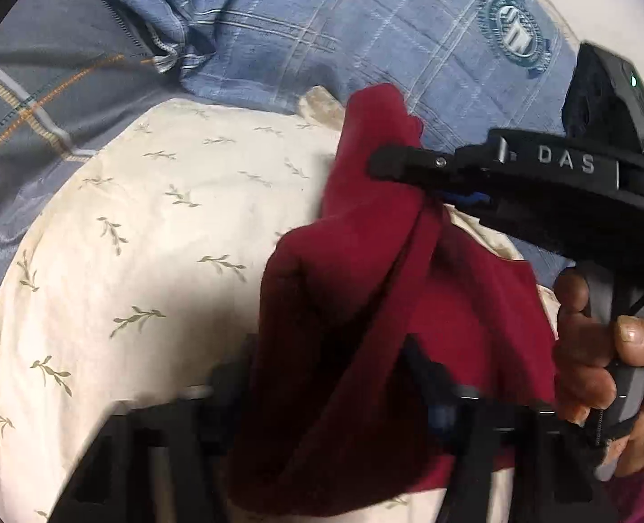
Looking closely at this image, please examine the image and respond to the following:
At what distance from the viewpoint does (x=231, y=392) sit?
2.97 inches

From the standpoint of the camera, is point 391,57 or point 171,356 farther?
point 391,57

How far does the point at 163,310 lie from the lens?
10.9 cm

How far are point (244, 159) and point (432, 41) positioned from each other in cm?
27.3

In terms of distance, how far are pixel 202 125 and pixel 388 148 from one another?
0.547ft

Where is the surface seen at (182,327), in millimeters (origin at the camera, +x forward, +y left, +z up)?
(109, 62, -29)

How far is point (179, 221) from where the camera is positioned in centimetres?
13.9

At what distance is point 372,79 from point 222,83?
0.17 m

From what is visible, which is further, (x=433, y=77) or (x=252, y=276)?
(x=433, y=77)

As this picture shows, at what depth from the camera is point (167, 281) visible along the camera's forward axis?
0.385 feet

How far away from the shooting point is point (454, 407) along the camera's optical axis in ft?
0.22

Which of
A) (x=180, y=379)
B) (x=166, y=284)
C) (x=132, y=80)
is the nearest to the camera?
(x=180, y=379)

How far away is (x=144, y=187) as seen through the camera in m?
0.14

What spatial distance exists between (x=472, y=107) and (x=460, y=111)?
0.78 inches

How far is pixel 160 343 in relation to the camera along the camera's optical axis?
0.10 m

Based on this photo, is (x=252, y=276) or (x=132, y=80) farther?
(x=132, y=80)

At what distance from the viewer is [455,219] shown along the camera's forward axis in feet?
1.09

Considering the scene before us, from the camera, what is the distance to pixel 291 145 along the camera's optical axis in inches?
9.24

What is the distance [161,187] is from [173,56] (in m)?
0.20

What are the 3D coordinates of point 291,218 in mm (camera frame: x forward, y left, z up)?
(185, 20, 29)

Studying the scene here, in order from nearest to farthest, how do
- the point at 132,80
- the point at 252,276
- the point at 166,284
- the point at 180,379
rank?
1. the point at 180,379
2. the point at 166,284
3. the point at 252,276
4. the point at 132,80

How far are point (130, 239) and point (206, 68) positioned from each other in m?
0.25

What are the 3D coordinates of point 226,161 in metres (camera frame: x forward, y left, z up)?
(0.184, 0.070, 0.072)
